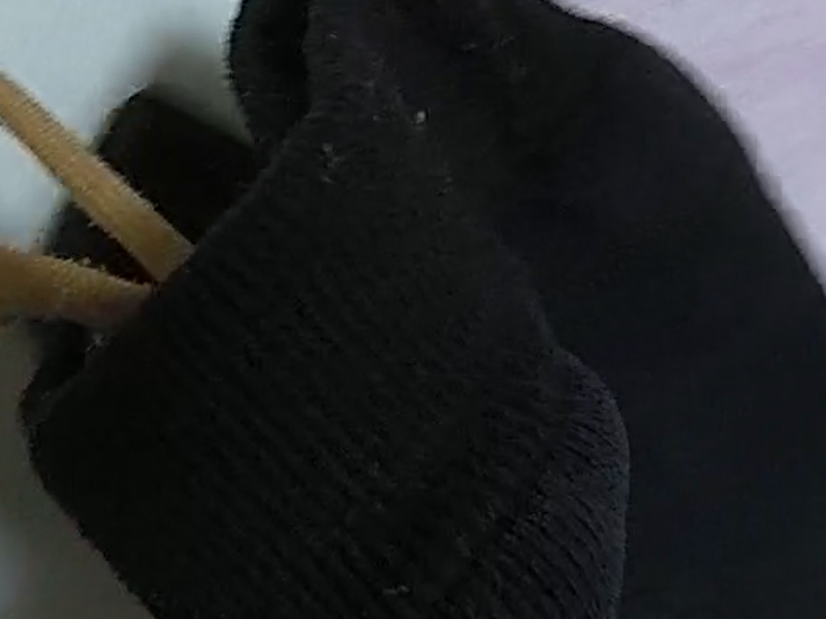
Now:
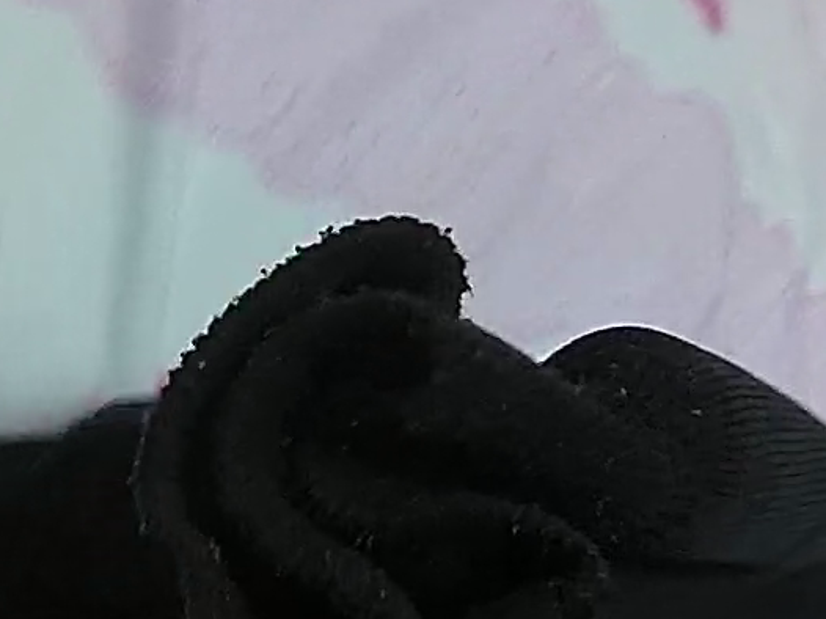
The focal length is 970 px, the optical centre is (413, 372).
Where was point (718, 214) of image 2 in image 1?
out of view
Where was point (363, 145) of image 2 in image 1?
[666, 3]
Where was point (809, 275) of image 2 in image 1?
out of view
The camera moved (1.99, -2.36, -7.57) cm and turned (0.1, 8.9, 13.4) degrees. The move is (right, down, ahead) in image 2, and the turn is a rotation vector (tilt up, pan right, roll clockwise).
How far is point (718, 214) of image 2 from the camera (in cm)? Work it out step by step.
In image 1: out of view, so can't triangulate
Depth by eye ≈ 38.1 cm
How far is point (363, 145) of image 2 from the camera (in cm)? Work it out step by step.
In image 1: (666, 3)
Lens distortion: too large to triangulate
Depth by eye ≈ 28.9 cm
